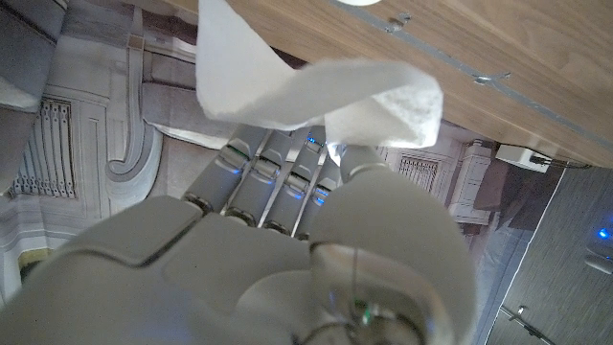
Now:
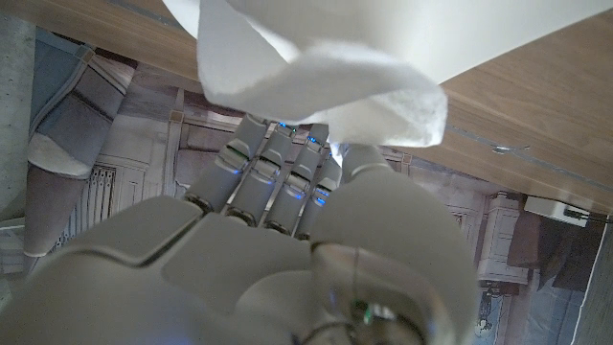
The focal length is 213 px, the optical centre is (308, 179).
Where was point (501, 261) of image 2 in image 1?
[468, 205]
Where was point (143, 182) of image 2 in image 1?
[105, 119]
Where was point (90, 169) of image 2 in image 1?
[38, 101]
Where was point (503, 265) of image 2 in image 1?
[469, 209]
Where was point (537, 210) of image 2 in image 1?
[507, 157]
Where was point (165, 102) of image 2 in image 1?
[119, 23]
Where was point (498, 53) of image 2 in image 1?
out of view
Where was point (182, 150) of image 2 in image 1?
[147, 84]
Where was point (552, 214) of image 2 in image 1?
[519, 160]
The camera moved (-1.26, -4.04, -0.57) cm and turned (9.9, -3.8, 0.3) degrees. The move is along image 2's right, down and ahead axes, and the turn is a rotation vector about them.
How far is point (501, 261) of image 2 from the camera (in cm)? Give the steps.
In image 1: (468, 205)
Lens distortion: small, but non-square pixels can throw off triangulation
Depth ≈ 68.9 cm
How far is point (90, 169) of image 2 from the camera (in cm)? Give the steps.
In image 1: (38, 101)
Lens distortion: small, but non-square pixels can throw off triangulation
Depth ≈ 46.6 cm
